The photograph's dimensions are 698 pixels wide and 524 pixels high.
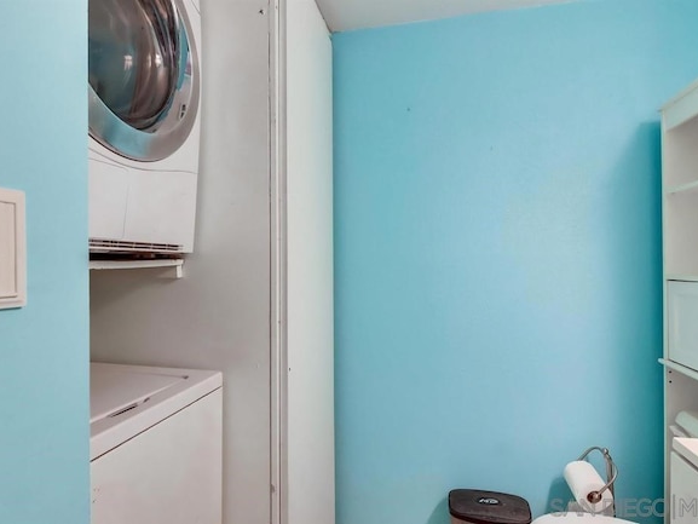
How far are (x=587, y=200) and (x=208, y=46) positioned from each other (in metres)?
1.39

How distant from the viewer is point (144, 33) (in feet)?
3.10

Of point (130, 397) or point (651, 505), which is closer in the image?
point (130, 397)

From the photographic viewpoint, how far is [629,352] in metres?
1.46

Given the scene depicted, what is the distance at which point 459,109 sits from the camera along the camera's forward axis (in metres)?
1.58

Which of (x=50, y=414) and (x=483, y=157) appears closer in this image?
(x=50, y=414)

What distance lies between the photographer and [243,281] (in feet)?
3.64

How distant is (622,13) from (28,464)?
205 centimetres

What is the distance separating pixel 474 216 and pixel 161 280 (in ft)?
3.77

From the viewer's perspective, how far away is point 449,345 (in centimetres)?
159

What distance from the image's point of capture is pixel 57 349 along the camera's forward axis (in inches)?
19.9

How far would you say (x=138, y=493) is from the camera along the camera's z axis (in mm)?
784

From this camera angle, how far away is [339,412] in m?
1.67

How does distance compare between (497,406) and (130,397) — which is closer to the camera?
(130,397)

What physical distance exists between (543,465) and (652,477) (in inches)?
14.3

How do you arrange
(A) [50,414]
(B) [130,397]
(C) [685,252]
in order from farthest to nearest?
(C) [685,252], (B) [130,397], (A) [50,414]

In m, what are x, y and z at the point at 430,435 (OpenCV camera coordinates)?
(0.32, 0.69, 1.60)

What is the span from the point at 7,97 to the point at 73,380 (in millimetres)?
355

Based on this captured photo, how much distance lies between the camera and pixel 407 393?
1619 mm

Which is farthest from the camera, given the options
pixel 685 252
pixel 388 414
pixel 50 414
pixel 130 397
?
pixel 388 414

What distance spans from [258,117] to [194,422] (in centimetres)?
82

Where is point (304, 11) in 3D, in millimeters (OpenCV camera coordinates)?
(-147, -820, 1305)

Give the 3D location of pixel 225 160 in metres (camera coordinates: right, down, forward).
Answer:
(-0.35, -0.29, 1.13)
